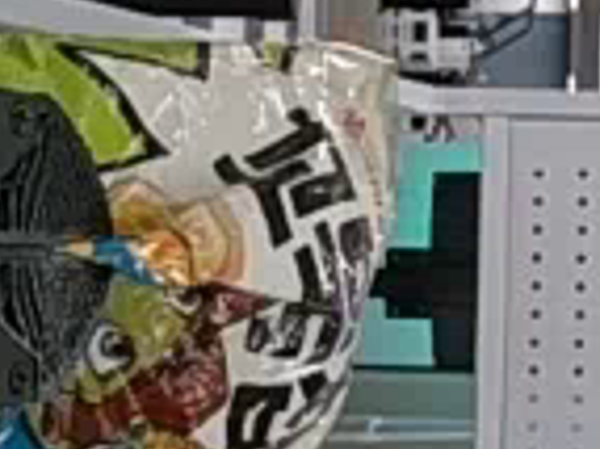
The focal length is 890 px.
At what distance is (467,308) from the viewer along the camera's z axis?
1231mm

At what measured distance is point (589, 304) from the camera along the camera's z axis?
448mm

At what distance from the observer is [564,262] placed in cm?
45.0

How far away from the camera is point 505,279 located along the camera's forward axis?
45.7cm

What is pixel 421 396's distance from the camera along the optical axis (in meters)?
1.90

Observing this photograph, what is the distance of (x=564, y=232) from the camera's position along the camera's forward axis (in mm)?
450
